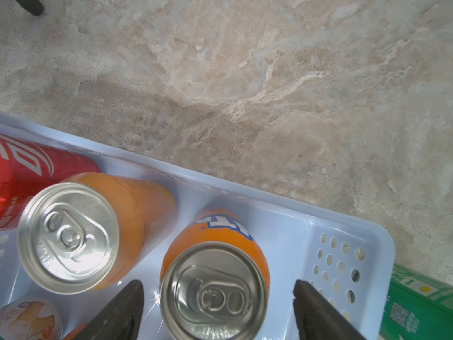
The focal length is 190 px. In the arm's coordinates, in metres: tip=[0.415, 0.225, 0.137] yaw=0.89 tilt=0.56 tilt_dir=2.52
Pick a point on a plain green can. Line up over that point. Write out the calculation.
Plain green can: pixel (431, 310)
Spot straight below the gripper: (219, 287)
Gap right in the image ~ 0.144 m
Gap up in the image ~ -0.027 m
Image right, in the arm's axes = (cos(yaw), sin(yaw)) = (cos(0.89), sin(0.89)) = (0.629, 0.777)
Image up, in the arm's axes = (-sin(yaw), cos(yaw)) = (-0.777, 0.629)
Move = gap right * image right + gap up * image up = 0.144 * (0.629, 0.777) + (-0.027) * (-0.777, 0.629) = (0.112, 0.095) m
New position = tip + move = (0.415, 0.225) + (0.112, 0.095) = (0.527, 0.320) m
Distance to move = sqrt(0.112**2 + 0.095**2) = 0.147 m
Lined up before moving (within 0.02 m)? 0.147 >= 0.02, so no
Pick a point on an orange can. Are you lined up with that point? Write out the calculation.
Orange can: pixel (93, 223)
Spot straight below the gripper: (219, 287)
Gap right in the image ~ -0.068 m
Gap up in the image ~ 0.028 m
Image right, in the arm's axes = (cos(yaw), sin(yaw)) = (cos(0.89), sin(0.89)) = (0.629, 0.777)
Image up, in the arm's axes = (-sin(yaw), cos(yaw)) = (-0.777, 0.629)
Move = gap right * image right + gap up * image up = -0.068 * (0.629, 0.777) + 0.028 * (-0.777, 0.629) = (-0.065, -0.035) m
New position = tip + move = (0.415, 0.225) + (-0.065, -0.035) = (0.350, 0.190) m
Distance to move = sqrt((-0.065)**2 + (-0.035)**2) = 0.074 m
Lined up (within 0.02 m)? 0.074 >= 0.02, so no
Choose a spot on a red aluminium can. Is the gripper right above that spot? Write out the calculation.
Red aluminium can: pixel (4, 167)
Spot straight below the gripper: (219, 287)
Gap right in the image ~ -0.132 m
Gap up in the image ~ 0.059 m
Image right, in the arm's axes = (cos(yaw), sin(yaw)) = (cos(0.89), sin(0.89)) = (0.629, 0.777)
Image up, in the arm's axes = (-sin(yaw), cos(yaw)) = (-0.777, 0.629)
Move = gap right * image right + gap up * image up = -0.132 * (0.629, 0.777) + 0.059 * (-0.777, 0.629) = (-0.129, -0.065) m
New position = tip + move = (0.415, 0.225) + (-0.129, -0.065) = (0.286, 0.160) m
Distance to move = sqrt((-0.129)**2 + (-0.065)**2) = 0.144 m
Lined up (within 0.02 m)? 0.144 >= 0.02, so no
